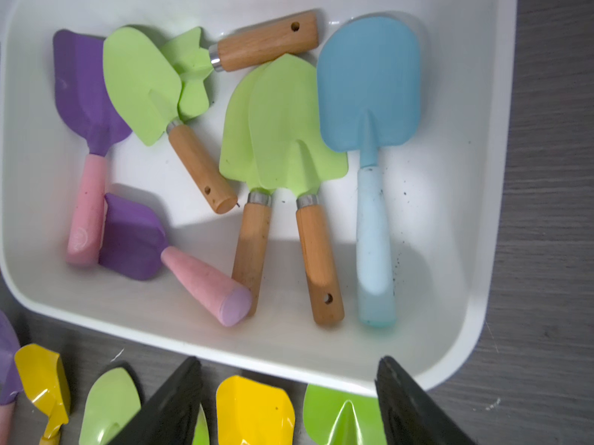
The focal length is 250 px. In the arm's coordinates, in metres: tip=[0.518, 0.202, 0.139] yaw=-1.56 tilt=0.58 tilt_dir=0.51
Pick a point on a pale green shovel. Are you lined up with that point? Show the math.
Pale green shovel: at (138, 82)
Going straight down, the gripper lands at: (331, 308)
Gap right in the picture ≈ -0.163 m
Gap up in the picture ≈ 0.169 m
Picture right, in the arm's axes = (cos(yaw), sin(yaw)) = (cos(-1.56), sin(-1.56)) = (0.011, -1.000)
Picture up, in the arm's axes = (-sin(yaw), cos(yaw)) = (1.000, 0.011)
Move = gap right × picture right + gap up × picture up = -0.163 × (0.011, -1.000) + 0.169 × (1.000, 0.011) = (0.167, 0.165) m
New position = tip + move = (0.518, 0.202) + (0.167, 0.165) = (0.685, 0.367) m
Distance to move = √(0.167² + 0.165²) = 0.235 m
Lined up (within 0.02 m)? 0.235 ≥ 0.02, so no
